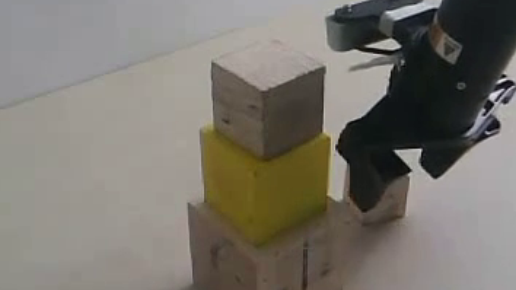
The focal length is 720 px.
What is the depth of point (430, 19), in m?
0.520
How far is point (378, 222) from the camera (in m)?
0.588
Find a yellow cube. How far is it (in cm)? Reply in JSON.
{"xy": [266, 197], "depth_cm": 43.4}
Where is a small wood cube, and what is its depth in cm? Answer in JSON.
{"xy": [266, 85], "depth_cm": 40.4}
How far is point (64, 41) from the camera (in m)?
0.748
